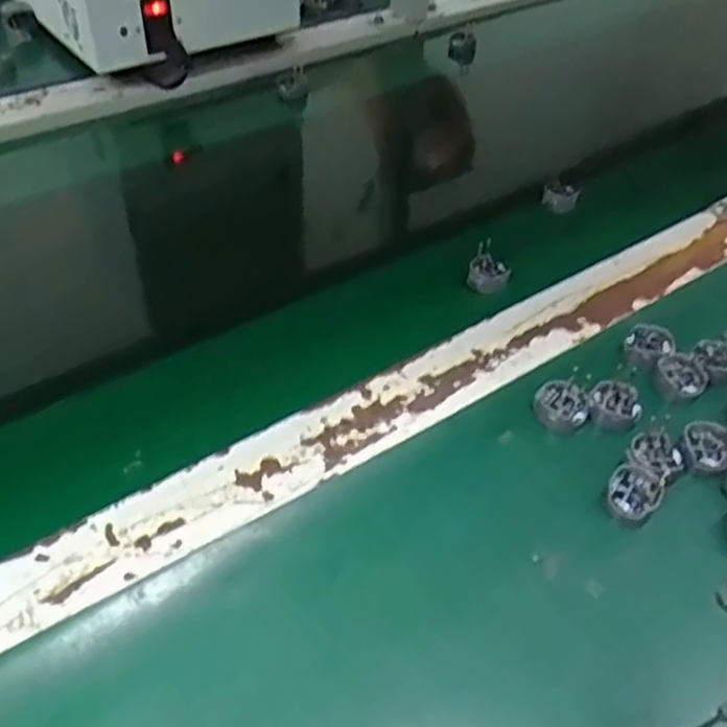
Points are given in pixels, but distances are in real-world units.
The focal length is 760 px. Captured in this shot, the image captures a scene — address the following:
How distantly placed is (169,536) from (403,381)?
0.157m

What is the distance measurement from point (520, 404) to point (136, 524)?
0.216m

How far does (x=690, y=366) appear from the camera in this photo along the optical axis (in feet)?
1.457

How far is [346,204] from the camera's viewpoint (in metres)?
1.292

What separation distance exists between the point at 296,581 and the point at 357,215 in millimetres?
1016

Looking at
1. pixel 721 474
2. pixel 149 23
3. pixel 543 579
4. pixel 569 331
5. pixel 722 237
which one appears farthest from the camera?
pixel 149 23

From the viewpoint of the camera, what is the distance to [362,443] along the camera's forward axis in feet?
1.334

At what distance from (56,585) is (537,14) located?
2.989 ft

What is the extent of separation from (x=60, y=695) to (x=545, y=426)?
26.9cm

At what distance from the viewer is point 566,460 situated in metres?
0.406

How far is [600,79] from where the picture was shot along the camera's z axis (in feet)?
3.157

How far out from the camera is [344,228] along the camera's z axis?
4.293ft

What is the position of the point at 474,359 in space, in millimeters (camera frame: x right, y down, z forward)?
(67, -2, 458)

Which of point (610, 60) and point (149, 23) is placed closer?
point (149, 23)

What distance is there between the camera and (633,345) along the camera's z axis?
462 mm

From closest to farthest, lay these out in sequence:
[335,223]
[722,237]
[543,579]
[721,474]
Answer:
[543,579] < [721,474] < [722,237] < [335,223]

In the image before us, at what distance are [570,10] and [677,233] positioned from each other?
1.636 feet

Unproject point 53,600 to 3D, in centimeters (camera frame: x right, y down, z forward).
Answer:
(-13.6, 10.4, 33.4)

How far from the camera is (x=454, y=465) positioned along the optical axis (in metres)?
0.396

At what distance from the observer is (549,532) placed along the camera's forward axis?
0.370m

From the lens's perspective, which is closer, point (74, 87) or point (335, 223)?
point (74, 87)

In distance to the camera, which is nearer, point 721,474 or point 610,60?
point 721,474

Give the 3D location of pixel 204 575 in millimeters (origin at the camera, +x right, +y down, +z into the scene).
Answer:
(-71, 94, 338)
